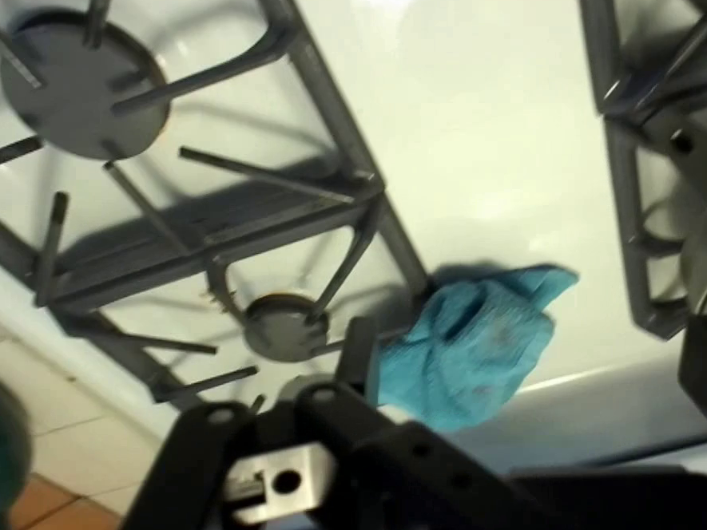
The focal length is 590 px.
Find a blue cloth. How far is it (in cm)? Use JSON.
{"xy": [454, 369], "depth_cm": 42.1}
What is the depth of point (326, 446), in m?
0.106
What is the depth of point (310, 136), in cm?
35.7
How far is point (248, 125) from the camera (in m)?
0.352
